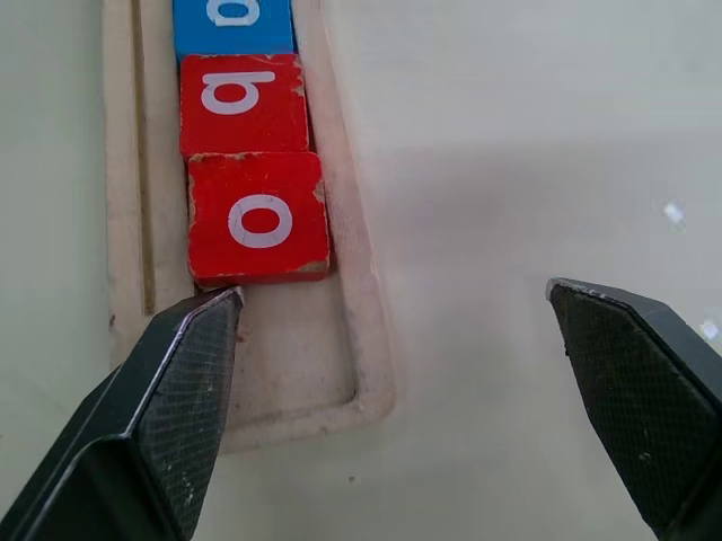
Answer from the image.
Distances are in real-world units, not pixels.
(1) So how far is the spot at (396, 506) from the spot at (275, 28)? Round it.
Solution: 12 cm.
(2) Depth reading at the spot at (665, 507)? Round it.
Solution: 7 cm.
(3) distance camera the spot at (494, 361)
Round it.
Solution: 10 cm.
(4) The spot at (194, 109) is how far from the camera? Round it.
Solution: 11 cm.
(5) For the spot at (275, 28) and the spot at (396, 506), which is farther from the camera?
Solution: The spot at (275, 28).
(6) Between the spot at (494, 361) and the spot at (397, 25), how far is it? Round it.
Solution: 10 cm.
(7) is the spot at (397, 25) further away than 7 cm from cam
Solution: Yep.
(8) Estimate the camera's range to the spot at (373, 43). Round it.
Solution: 13 cm.
